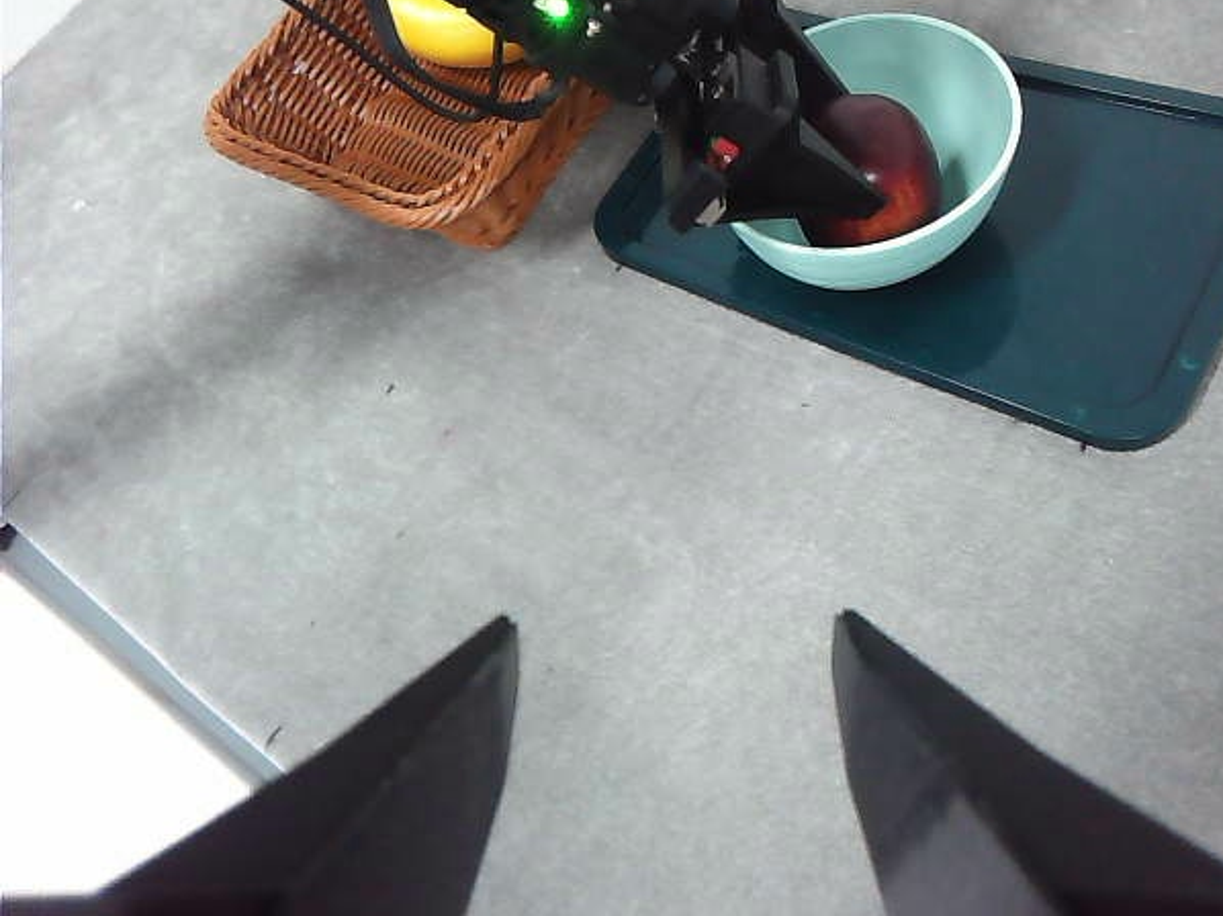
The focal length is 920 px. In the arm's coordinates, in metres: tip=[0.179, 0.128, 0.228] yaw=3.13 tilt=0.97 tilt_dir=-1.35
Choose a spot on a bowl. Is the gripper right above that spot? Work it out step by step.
Bowl: at (925, 62)
Going straight down, the gripper lands at: (878, 852)
Offset right in the image ≈ 0.059 m
Offset up in the image ≈ 0.283 m
Image right, in the arm's axes = (cos(yaw), sin(yaw)) = (cos(3.13), sin(3.13)) = (-1.000, 0.012)
Image up, in the arm's axes = (-sin(yaw), cos(yaw)) = (-0.012, -1.000)
Move = offset right × image right + offset up × image up = 0.059 × (-1.000, 0.012) + 0.283 × (-0.012, -1.000) = (-0.062, -0.282) m
New position = tip + move = (0.179, 0.128) + (-0.062, -0.282) = (0.117, -0.154) m
Distance to move = √((-0.062)² + (-0.282)²) = 0.289 m
Lined up (within 0.02 m)? 0.289 ≥ 0.02, so no
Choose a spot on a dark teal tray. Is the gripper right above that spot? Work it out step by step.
Dark teal tray: at (1084, 311)
Going straight down, the gripper lands at: (878, 852)
Offset right in the image ≈ 0.100 m
Offset up in the image ≈ 0.183 m
Image right, in the arm's axes = (cos(yaw), sin(yaw)) = (cos(3.13), sin(3.13)) = (-1.000, 0.012)
Image up, in the arm's axes = (-sin(yaw), cos(yaw)) = (-0.012, -1.000)
Move = offset right × image right + offset up × image up = 0.100 × (-1.000, 0.012) + 0.183 × (-0.012, -1.000) = (-0.102, -0.182) m
New position = tip + move = (0.179, 0.128) + (-0.102, -0.182) = (0.077, -0.054) m
Distance to move = √((-0.102)² + (-0.182)²) = 0.209 m
Lined up (within 0.02 m)? 0.209 ≥ 0.02, so no
